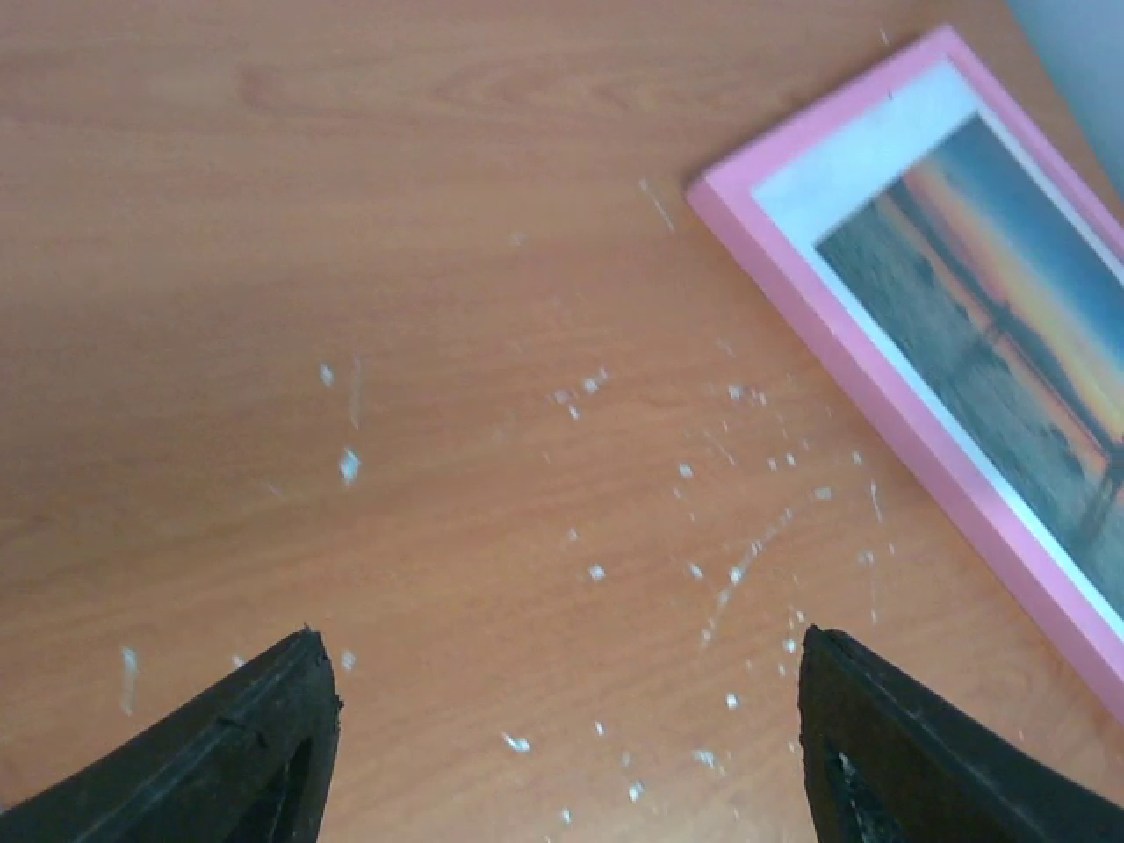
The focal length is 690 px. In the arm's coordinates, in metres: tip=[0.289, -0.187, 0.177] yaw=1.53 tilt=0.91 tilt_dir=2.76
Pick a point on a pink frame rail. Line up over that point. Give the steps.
Pink frame rail: at (720, 197)
Where the gripper would land: (371, 700)
Offset right in the image ≈ 0.152 m
Offset up in the image ≈ 0.251 m
Image right, in the arm's axes = (cos(yaw), sin(yaw)) = (cos(1.53), sin(1.53)) = (0.041, 0.999)
Image up, in the arm's axes = (-sin(yaw), cos(yaw)) = (-0.999, 0.041)
Move = offset right * image right + offset up * image up = 0.152 * (0.041, 0.999) + 0.251 * (-0.999, 0.041) = (-0.245, 0.162) m
Goal = tip + move = (0.289, -0.187) + (-0.245, 0.162) = (0.044, -0.025) m
Distance to move = sqrt((-0.245)^2 + 0.162^2) = 0.294 m
Already lined up (within 0.02 m)? 0.294 >= 0.02, so no
